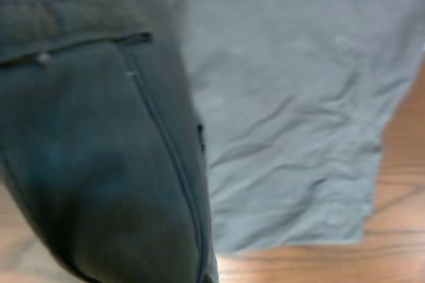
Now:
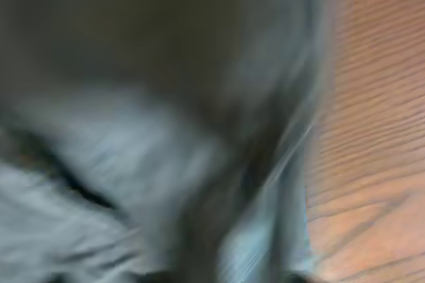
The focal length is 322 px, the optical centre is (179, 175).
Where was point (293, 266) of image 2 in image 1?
[356, 212]
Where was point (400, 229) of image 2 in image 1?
[418, 209]
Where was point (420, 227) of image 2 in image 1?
out of view
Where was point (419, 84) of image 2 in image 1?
out of view
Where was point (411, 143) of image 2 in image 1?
out of view
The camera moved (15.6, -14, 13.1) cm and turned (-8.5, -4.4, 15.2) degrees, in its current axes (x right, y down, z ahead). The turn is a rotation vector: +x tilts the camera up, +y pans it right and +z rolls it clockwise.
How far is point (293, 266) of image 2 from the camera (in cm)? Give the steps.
Same point in image 1: (356, 212)
Lens distortion: small
With the camera's turn undone = (356, 212) rotated by (8.5, 4.4, -15.2) degrees = (388, 112)
Parallax in y = 112 - 266 = -154 px
Pixels from centre = 112 - 175 = -63 px
Depth = (focal length * move down - pixels from centre * move ahead) / parallax = (322 * (-14) - (-63) * 13.1) / (-154) = (-4508 - (-825.3)) / (-154) = -3682.7 / (-154) = 23.9 cm
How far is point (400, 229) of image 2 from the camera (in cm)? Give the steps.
Same point in image 1: (418, 209)
Lens distortion: small
With the camera's turn undone = (418, 209) rotated by (8.5, 4.4, -15.2) degrees = (455, 90)
Parallax in y = 90 - 229 = -139 px
Pixels from centre = 90 - 175 = -85 px
Depth = (focal length * move down - pixels from centre * move ahead) / parallax = (322 * (-14) - (-85) * 13.1) / (-139) = (-4508 - (-1113.5)) / (-139) = -3394.5 / (-139) = 24.4 cm
